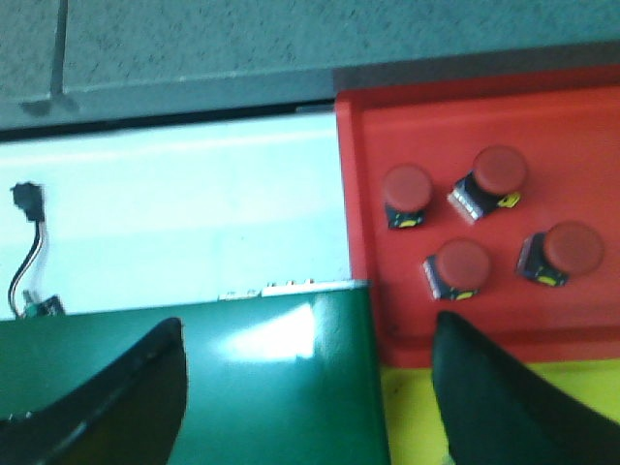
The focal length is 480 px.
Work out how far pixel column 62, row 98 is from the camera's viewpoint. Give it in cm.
37.3 centimeters.
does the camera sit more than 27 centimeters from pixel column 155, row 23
Yes.
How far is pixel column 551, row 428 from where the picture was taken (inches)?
2.7 inches.
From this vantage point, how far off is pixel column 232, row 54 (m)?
0.362 meters.
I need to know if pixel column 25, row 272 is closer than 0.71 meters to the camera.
Yes.
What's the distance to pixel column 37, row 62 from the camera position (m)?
0.376 meters.
